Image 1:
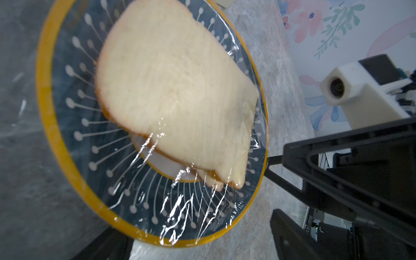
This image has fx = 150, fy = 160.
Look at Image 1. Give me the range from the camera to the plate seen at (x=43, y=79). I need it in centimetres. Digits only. 6.6
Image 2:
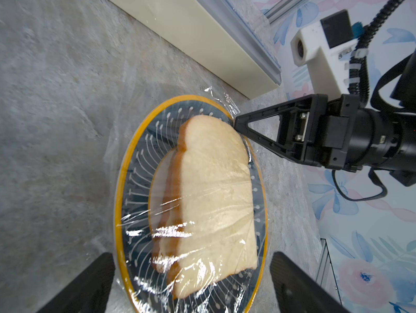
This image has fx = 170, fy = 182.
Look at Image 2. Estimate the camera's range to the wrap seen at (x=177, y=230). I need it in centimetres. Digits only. 11.4
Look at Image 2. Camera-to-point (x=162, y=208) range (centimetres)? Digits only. 11.3
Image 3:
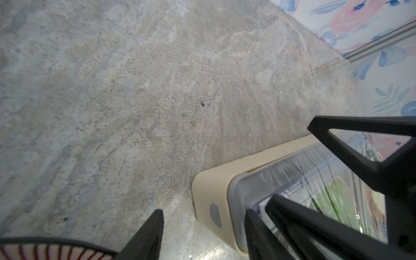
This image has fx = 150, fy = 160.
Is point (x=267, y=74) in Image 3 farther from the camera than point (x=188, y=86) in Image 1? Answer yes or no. yes
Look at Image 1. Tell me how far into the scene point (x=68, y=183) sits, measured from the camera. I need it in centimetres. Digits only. 9.0
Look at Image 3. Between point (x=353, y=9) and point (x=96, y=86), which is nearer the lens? point (x=96, y=86)
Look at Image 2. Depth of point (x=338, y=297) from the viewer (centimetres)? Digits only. 61.5
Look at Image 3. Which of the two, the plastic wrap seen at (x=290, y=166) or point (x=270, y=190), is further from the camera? plastic wrap seen at (x=290, y=166)
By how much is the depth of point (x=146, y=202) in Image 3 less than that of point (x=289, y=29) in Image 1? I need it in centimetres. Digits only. 34.2
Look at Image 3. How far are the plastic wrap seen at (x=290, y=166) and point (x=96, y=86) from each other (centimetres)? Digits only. 18.2
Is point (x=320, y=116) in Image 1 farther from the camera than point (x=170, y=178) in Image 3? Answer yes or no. yes
